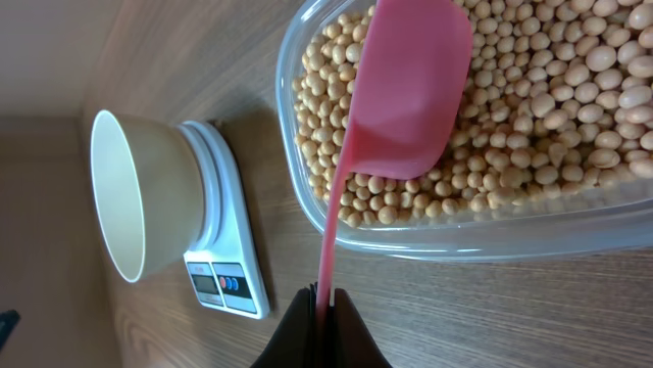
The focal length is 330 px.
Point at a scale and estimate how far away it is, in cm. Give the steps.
Location: (220, 257)
Edges: (189, 121), (233, 313)
Apparent size = √((233 - 189)² + (313 - 121)²) = 197 px
True size ≈ 21.4 cm
Distance from the camera = focal length × true size / apparent size = 330 × 21.4 / 197 = 35.8 cm
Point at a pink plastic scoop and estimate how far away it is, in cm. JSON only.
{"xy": [415, 56], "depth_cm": 10.8}
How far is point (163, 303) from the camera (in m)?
0.584
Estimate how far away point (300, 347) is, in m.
0.062
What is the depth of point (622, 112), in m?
0.104
